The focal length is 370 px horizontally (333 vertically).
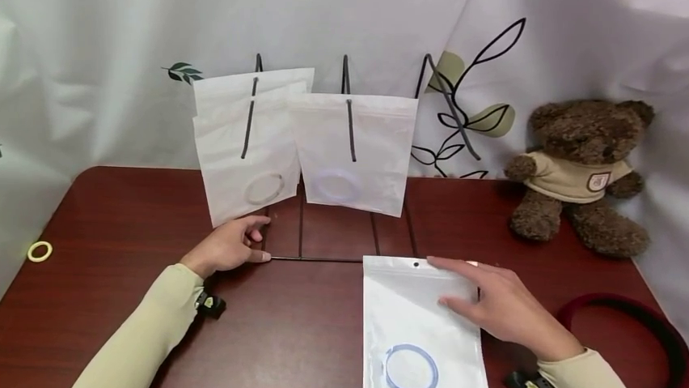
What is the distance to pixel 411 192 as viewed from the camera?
29.33 inches

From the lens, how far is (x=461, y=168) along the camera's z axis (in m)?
0.770

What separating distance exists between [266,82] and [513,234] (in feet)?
1.625

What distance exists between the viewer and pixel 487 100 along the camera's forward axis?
2.109 ft

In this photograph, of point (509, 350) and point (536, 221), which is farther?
point (536, 221)

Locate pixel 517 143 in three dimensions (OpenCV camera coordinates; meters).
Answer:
(0.294, -0.095, 0.705)

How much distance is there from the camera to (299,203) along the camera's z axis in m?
0.688

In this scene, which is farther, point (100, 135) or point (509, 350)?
point (100, 135)

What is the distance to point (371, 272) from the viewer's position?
0.582 meters

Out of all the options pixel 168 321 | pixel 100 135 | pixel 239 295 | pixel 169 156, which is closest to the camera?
pixel 168 321

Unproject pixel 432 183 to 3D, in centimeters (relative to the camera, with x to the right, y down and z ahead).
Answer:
(16.8, -2.1, 76.6)

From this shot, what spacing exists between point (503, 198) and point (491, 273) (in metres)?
0.312

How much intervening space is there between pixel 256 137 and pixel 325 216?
9.56 inches

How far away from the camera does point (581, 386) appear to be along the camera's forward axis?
1.402ft

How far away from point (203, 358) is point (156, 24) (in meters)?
0.501

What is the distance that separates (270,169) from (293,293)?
218mm

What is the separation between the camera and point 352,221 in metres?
0.677

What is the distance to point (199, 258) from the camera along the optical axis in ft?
1.583

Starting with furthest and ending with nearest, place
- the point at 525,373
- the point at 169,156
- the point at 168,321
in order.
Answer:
the point at 169,156
the point at 525,373
the point at 168,321

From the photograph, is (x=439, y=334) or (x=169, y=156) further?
(x=169, y=156)

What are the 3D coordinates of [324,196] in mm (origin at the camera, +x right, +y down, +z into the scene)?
(-36, 6, 633)

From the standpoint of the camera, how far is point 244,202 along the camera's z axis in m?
0.575

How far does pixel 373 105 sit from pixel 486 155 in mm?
360
